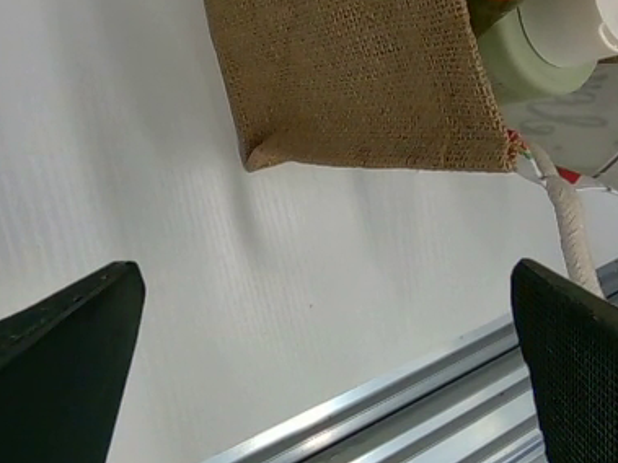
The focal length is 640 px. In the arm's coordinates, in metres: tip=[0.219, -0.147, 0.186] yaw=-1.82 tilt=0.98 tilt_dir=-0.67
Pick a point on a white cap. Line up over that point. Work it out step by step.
White cap: pixel (595, 7)
Where the gripper would land: (134, 234)
Gap right in the picture: about 0.121 m
Gap up in the picture: about 0.083 m
Picture right, in the arm's axes = (cos(yaw), sin(yaw)) = (cos(-1.82), sin(-1.82)) = (-0.247, -0.969)
Picture up, in the arm's axes = (-sin(yaw), cos(yaw)) = (0.969, -0.247)
Move = gap right * picture right + gap up * picture up = 0.121 * (-0.247, -0.969) + 0.083 * (0.969, -0.247) = (0.051, -0.138) m
New position = tip + move = (0.219, -0.147) + (0.051, -0.138) = (0.270, -0.285) m
Distance to move = sqrt(0.051^2 + (-0.138)^2) = 0.147 m
Lined up before moving (within 0.02 m)? 0.147 >= 0.02, so no
